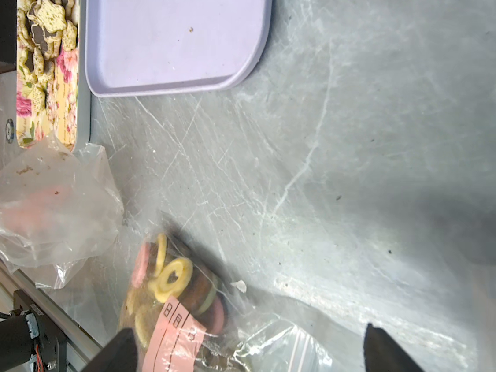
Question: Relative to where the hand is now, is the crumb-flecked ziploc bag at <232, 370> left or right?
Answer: left

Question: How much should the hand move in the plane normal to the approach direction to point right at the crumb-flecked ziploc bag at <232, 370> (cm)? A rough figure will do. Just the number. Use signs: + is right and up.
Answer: [-1, -10]

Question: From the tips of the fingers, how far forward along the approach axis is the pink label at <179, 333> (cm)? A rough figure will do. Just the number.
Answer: 6

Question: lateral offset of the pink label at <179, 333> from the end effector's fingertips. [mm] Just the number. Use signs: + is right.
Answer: -46

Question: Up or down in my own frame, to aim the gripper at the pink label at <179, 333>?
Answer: down

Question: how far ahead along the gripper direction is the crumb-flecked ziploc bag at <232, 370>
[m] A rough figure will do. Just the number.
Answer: 0.06

